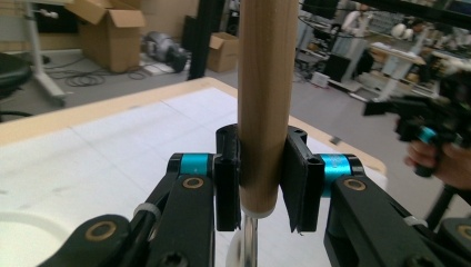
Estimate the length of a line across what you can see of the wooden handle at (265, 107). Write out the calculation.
Physical span ≈ 1.9 cm
Endpoints: (238, 106), (288, 109)
Apparent span = √((288 − 238)² + (109 − 106)²) = 50 px
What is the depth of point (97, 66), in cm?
214.5
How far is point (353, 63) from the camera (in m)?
3.38
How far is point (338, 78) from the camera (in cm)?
334.7
